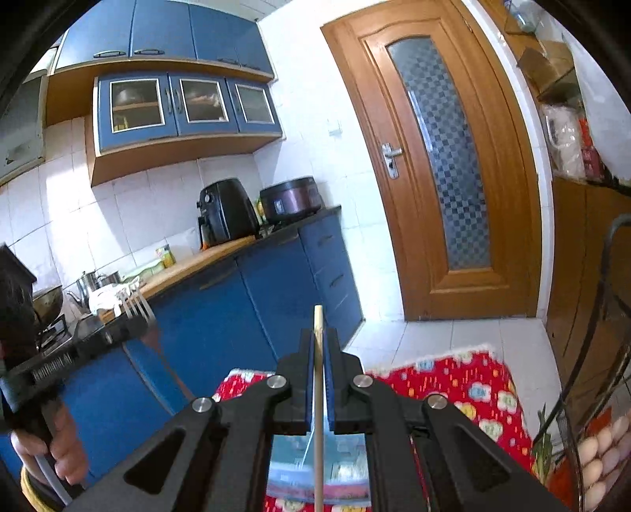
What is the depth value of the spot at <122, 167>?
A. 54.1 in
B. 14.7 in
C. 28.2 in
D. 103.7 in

C

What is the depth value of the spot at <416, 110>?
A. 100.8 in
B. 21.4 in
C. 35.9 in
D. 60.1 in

C

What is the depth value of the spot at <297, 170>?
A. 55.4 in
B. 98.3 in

A

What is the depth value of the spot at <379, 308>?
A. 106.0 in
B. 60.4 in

B

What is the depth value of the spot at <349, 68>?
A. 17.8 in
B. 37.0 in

B

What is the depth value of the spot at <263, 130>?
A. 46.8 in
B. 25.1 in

A

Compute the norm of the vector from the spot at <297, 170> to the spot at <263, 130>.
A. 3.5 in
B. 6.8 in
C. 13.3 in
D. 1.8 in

C

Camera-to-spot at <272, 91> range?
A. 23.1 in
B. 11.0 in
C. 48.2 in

C

